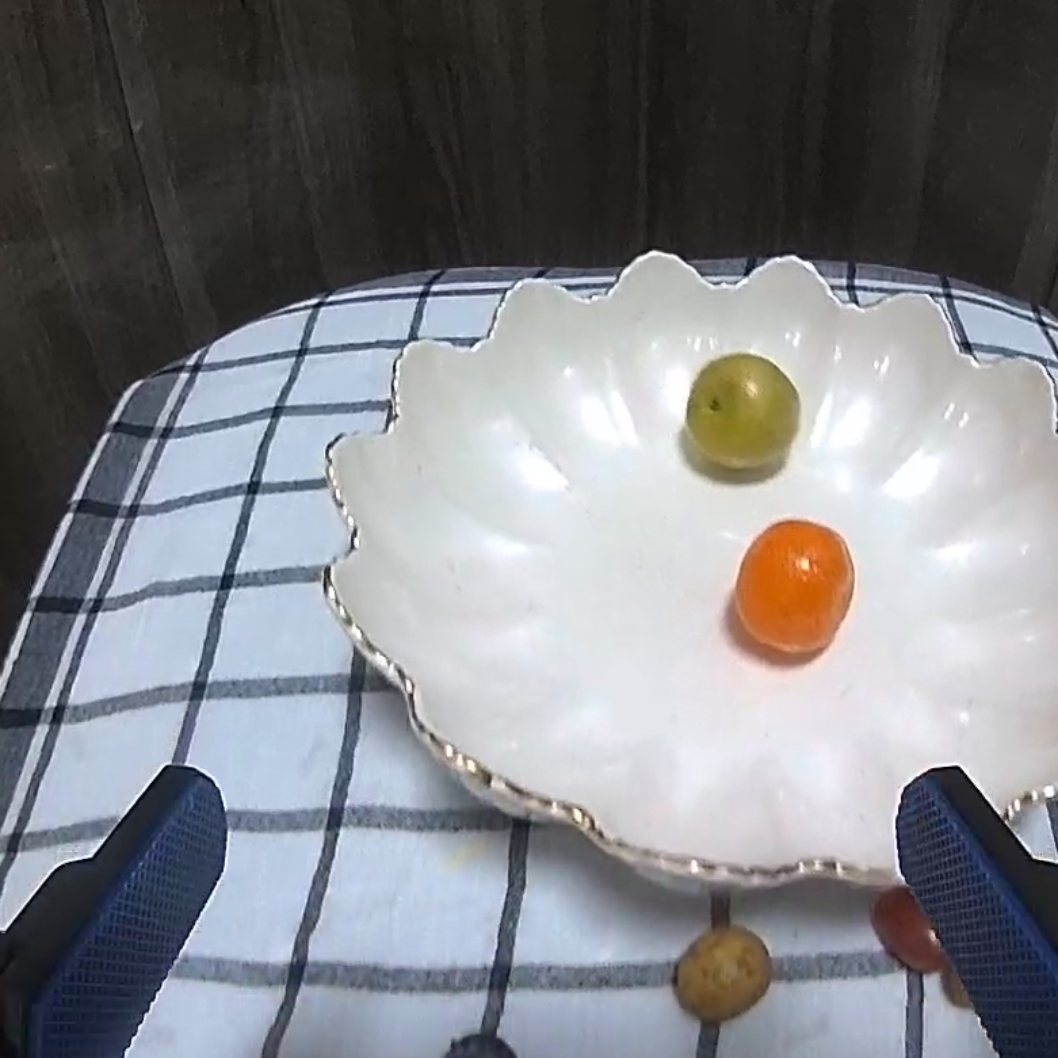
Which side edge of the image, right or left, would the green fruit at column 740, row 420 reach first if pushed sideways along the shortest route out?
Right
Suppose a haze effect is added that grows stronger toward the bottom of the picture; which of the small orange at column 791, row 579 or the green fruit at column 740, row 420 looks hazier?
The small orange
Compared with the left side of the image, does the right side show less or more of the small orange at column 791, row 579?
More
